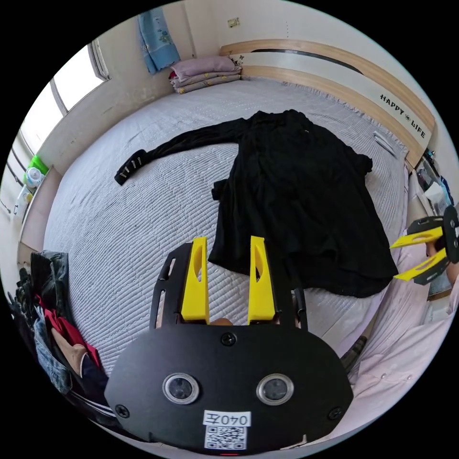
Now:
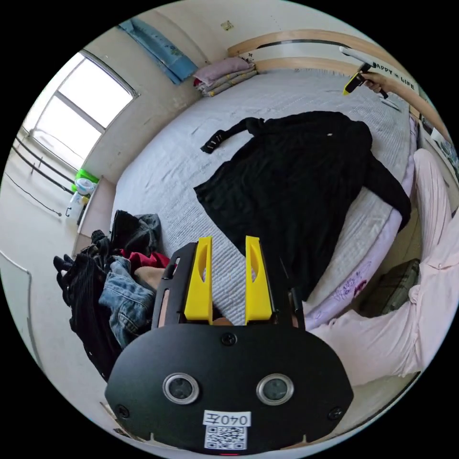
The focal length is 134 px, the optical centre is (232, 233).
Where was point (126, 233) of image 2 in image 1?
[42, 276]
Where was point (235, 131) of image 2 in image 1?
[159, 154]
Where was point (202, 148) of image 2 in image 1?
[116, 174]
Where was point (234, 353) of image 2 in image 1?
on the gripper
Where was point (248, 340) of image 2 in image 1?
on the gripper
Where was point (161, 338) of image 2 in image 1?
on the gripper
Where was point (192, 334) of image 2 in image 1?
on the gripper
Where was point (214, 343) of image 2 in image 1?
on the gripper
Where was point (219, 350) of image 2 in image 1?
on the gripper
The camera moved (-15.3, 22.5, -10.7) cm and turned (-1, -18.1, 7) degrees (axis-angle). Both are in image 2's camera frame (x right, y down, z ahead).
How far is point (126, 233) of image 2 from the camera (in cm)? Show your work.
Match in image 1: (42, 276)
Lens distortion: too large to triangulate
Depth by eye ≈ 42.7 cm
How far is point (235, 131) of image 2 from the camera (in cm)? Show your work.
Match in image 1: (159, 154)
Lens distortion: too large to triangulate
Depth by eye ≈ 50.4 cm
